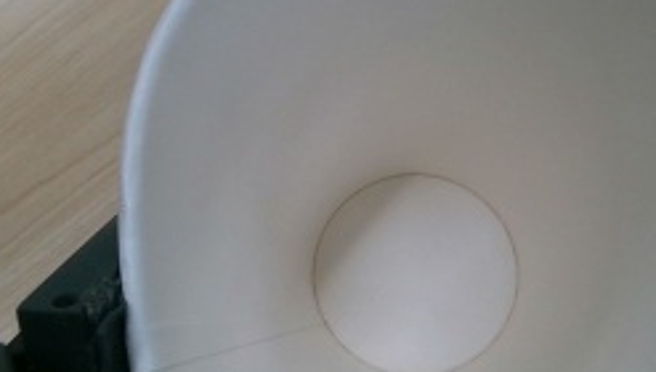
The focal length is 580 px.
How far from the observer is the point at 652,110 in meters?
0.082

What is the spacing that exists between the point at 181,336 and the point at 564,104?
7.1 cm

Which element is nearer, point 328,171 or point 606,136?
point 606,136

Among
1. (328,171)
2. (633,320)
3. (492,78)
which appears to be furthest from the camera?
(328,171)

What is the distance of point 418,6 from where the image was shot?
95 mm

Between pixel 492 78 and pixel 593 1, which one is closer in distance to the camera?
pixel 593 1

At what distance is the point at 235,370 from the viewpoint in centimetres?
8.5

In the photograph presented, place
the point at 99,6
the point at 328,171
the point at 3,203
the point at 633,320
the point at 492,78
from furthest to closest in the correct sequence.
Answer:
the point at 99,6 > the point at 3,203 > the point at 328,171 > the point at 492,78 > the point at 633,320

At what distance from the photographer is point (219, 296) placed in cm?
8.9

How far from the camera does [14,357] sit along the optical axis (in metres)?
0.068

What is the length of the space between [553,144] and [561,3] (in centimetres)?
2.7

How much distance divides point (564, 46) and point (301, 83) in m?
0.043

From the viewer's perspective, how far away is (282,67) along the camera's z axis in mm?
93

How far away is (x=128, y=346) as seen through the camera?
0.072 meters

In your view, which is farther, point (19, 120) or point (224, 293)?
point (19, 120)

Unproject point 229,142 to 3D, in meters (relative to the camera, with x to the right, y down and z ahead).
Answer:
(-0.015, -0.007, 0.089)

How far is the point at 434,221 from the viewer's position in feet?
0.486

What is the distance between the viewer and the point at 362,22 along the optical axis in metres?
0.095

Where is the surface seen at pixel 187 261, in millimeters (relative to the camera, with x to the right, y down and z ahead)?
(-20, 11, 82)

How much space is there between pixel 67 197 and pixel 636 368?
0.600 ft

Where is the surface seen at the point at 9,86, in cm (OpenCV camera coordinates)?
(-11.6, -3.6, 21.7)

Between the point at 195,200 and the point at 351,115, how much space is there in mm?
44

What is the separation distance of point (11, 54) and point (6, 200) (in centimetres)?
6.0
